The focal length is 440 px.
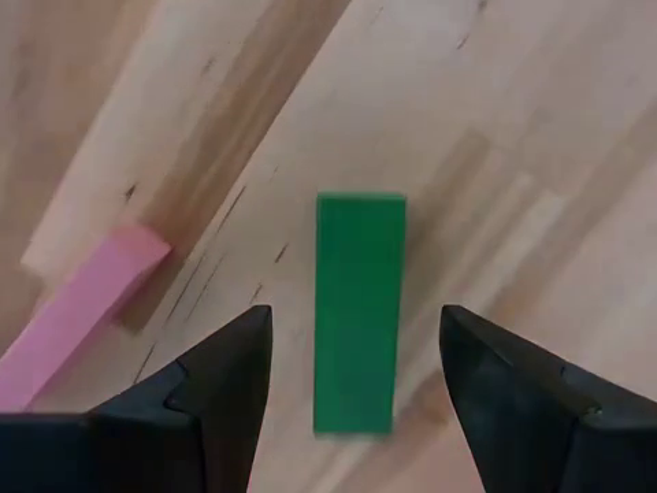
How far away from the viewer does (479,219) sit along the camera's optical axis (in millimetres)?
138

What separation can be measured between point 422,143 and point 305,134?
34 millimetres

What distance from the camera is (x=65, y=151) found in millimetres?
131

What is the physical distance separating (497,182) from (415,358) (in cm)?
6.2

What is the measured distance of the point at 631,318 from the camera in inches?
5.76

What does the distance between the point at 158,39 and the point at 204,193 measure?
0.045m

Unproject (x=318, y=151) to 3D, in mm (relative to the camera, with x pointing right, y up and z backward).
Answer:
(-3, 28, -132)

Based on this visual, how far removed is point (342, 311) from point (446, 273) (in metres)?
0.036

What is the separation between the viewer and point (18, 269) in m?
0.140

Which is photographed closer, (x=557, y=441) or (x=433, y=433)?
(x=557, y=441)

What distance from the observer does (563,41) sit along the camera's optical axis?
12.6 centimetres

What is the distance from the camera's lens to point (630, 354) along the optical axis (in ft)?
0.490

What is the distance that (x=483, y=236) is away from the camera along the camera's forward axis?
13.9 centimetres

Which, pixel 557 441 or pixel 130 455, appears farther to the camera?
pixel 557 441

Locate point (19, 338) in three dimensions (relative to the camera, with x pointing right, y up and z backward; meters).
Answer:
(-0.088, -0.027, -0.124)

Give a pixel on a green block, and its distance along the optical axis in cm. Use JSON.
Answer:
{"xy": [359, 314], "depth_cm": 13.3}

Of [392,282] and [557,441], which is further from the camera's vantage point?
[392,282]

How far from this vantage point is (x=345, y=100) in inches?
5.07
